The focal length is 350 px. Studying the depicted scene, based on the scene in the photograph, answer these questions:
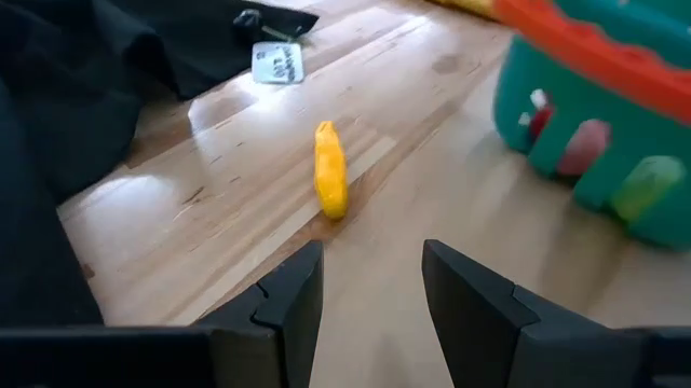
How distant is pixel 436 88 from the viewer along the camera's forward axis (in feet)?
0.82

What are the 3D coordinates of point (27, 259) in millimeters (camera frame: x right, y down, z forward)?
(-108, 21, 117)

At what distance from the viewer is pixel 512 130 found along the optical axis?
197 millimetres

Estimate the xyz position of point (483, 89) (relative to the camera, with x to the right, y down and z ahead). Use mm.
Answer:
(99, -79, 255)

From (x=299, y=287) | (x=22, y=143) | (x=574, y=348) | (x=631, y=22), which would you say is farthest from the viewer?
(x=22, y=143)

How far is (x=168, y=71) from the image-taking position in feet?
0.64

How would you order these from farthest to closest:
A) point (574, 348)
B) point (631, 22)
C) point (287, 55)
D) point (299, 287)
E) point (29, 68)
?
point (287, 55) > point (29, 68) > point (631, 22) > point (299, 287) > point (574, 348)

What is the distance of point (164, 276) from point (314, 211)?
6.8cm

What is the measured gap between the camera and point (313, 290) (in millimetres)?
84

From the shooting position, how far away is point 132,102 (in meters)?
0.18

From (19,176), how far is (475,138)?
0.733ft

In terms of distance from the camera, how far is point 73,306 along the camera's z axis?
0.12 metres

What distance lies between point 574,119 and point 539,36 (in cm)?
4.4

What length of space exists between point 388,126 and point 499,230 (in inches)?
3.57

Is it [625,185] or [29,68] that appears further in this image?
[29,68]

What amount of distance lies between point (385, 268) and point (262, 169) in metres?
0.08

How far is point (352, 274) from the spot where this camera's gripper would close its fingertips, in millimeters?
40

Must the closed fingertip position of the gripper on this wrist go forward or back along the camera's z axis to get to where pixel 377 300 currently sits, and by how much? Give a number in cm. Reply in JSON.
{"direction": "forward", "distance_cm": 2.9}

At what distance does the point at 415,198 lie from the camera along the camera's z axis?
0.581 ft

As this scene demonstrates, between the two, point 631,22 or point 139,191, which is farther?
point 139,191

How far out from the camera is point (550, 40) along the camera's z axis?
0.425 ft

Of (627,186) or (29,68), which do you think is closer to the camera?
(627,186)

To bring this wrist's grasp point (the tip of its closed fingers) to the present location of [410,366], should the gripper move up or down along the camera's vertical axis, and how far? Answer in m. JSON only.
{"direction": "down", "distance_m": 0.041}

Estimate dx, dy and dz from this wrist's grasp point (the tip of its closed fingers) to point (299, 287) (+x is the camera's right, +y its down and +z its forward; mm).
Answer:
(-20, 0, -38)

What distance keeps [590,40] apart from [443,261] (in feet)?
0.33

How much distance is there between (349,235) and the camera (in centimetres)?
15.9

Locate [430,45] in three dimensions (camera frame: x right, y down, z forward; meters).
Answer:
(0.071, -0.130, 0.299)
